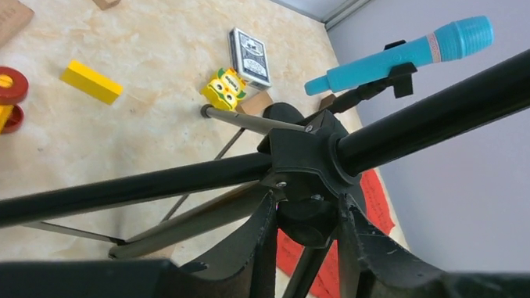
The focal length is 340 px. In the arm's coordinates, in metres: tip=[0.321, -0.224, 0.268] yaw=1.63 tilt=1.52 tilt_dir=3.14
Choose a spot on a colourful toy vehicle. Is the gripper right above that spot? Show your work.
Colourful toy vehicle: pixel (224, 93)
Going straight down, the gripper lands at: (309, 201)
Offset right in the picture ≈ 0.065 m (as if seen from straight overhead; perspective puts the point's pixel left of the landing spot)
Offset up in the picture ≈ 0.278 m
Picture right, in the arm's axes = (cos(yaw), sin(yaw)) = (cos(1.63), sin(1.63)) = (-0.059, 0.998)
Picture up, in the arm's axes = (-sin(yaw), cos(yaw)) = (-0.998, -0.059)
Move = offset right · picture right + offset up · picture up = 0.065 · (-0.059, 0.998) + 0.278 · (-0.998, -0.059) = (-0.281, 0.048) m
New position = tip + move = (0.321, -0.224) + (-0.281, 0.048) = (0.040, -0.176) m
Distance to move = √((-0.281)² + 0.048²) = 0.285 m
Lined up (within 0.02 m)? 0.285 ≥ 0.02, so no
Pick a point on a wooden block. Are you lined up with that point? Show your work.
Wooden block: pixel (3, 17)
Going straight down, the gripper lands at: (309, 201)
Offset right in the picture ≈ -0.159 m
Offset up in the picture ≈ 0.203 m
Picture right, in the arm's axes = (cos(yaw), sin(yaw)) = (cos(1.63), sin(1.63)) = (-0.059, 0.998)
Picture up, in the arm's axes = (-sin(yaw), cos(yaw)) = (-0.998, -0.059)
Move = offset right · picture right + offset up · picture up = -0.159 · (-0.059, 0.998) + 0.203 · (-0.998, -0.059) = (-0.193, -0.171) m
New position = tip + move = (0.321, -0.224) + (-0.193, -0.171) = (0.128, -0.395) m
Distance to move = √((-0.193)² + (-0.171)²) = 0.258 m
Lined up (within 0.02 m)? 0.258 ≥ 0.02, so no
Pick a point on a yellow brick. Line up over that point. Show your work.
Yellow brick: pixel (79, 76)
Going straight down, the gripper lands at: (309, 201)
Offset right in the picture ≈ -0.090 m
Offset up in the picture ≈ 0.182 m
Picture right, in the arm's axes = (cos(yaw), sin(yaw)) = (cos(1.63), sin(1.63)) = (-0.059, 0.998)
Picture up, in the arm's axes = (-sin(yaw), cos(yaw)) = (-0.998, -0.059)
Move = offset right · picture right + offset up · picture up = -0.090 · (-0.059, 0.998) + 0.182 · (-0.998, -0.059) = (-0.176, -0.101) m
New position = tip + move = (0.321, -0.224) + (-0.176, -0.101) = (0.145, -0.325) m
Distance to move = √((-0.176)² + (-0.101)²) = 0.203 m
Lined up to begin with (within 0.02 m)? 0.203 ≥ 0.02, so no
